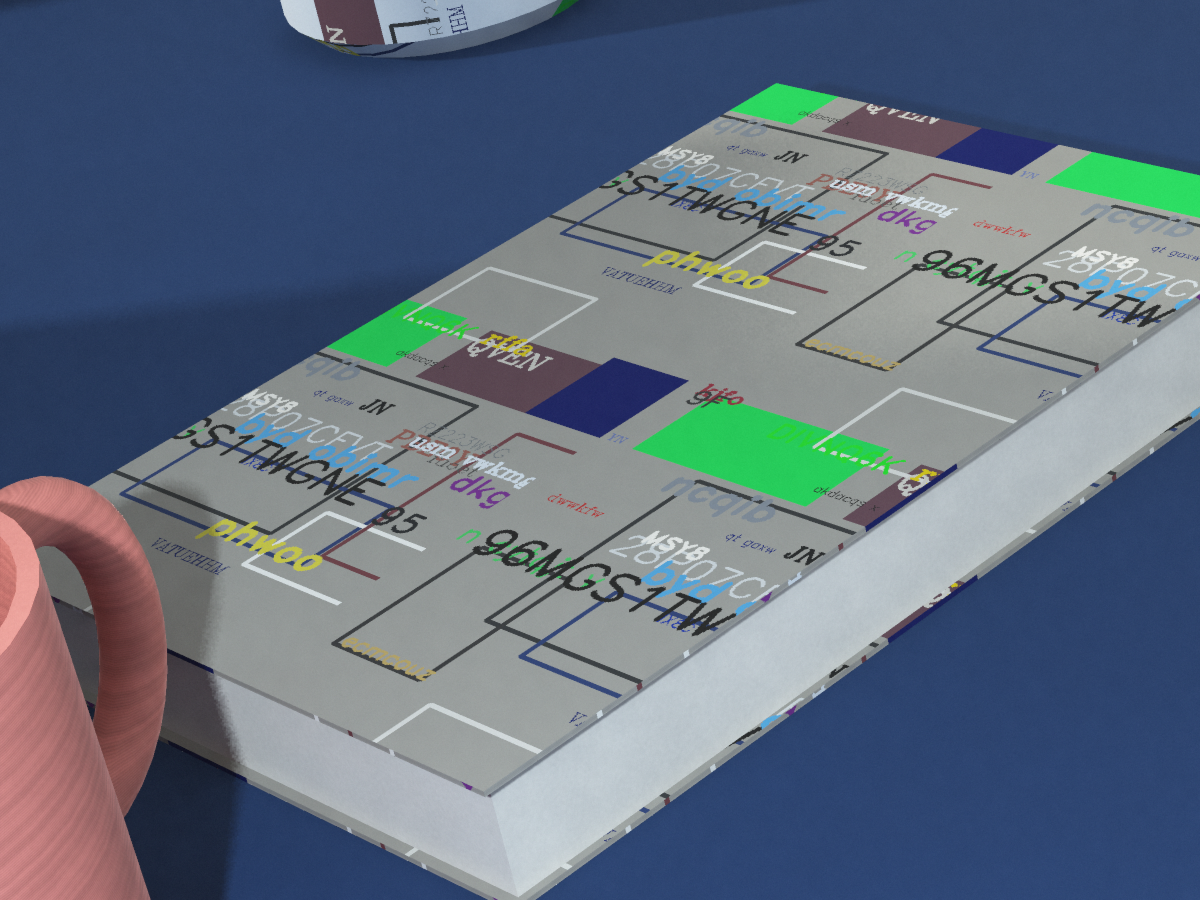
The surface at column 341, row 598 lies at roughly 0.560 m from the camera.
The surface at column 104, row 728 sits 0.527 m from the camera.
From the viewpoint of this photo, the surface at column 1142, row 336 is 0.581 m away.
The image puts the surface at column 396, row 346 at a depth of 0.634 m.
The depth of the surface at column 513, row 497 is 0.577 m.
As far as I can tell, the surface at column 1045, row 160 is 0.645 m from the camera.
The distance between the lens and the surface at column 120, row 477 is 0.612 m.
